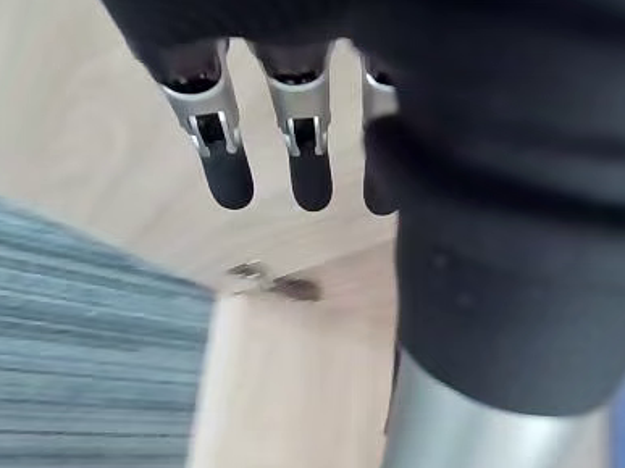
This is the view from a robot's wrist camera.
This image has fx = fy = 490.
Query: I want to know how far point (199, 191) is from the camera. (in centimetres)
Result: 41.0 cm
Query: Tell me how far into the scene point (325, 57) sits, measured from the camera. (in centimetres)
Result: 12.1 cm
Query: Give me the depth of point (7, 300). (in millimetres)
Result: 548 mm
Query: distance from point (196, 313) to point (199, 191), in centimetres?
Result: 27.7 cm
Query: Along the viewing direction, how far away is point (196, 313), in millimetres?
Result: 644 mm
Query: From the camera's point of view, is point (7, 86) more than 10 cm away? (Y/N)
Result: Y
